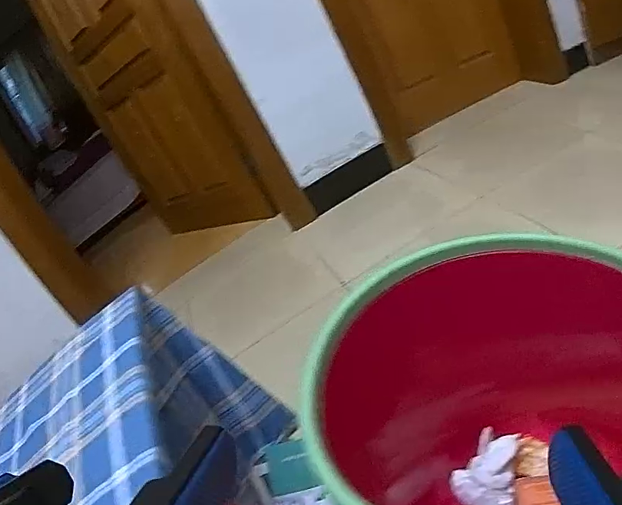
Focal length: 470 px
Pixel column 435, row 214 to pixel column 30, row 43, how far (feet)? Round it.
About 12ft
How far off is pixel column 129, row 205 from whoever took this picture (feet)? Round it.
About 11ft
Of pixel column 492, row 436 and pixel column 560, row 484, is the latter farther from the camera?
No
